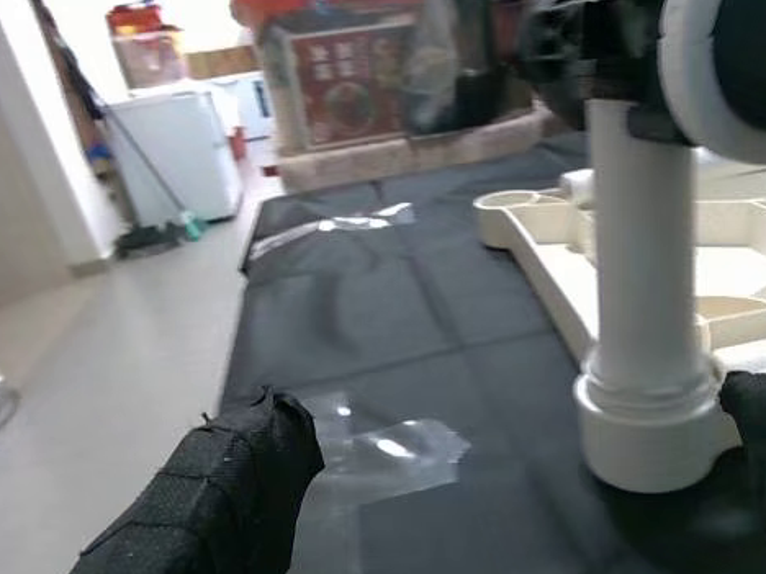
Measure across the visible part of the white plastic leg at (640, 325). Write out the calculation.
Actual size ≈ 14.9 cm
Endpoints: (610, 101), (663, 490)
Apparent size = √((663 − 610)² + (490 − 101)²) = 393 px
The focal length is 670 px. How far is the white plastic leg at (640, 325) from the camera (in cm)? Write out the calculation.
Depth = focal length × actual size ÷ apparent size = 670 × 14.9 ÷ 393 = 25.4 cm
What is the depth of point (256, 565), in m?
0.08
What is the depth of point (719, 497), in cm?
25.9
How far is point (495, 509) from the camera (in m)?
0.27
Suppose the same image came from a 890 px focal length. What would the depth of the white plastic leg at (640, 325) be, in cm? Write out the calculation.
Depth = focal length × actual size ÷ apparent size = 890 × 14.9 ÷ 393 = 33.7 cm
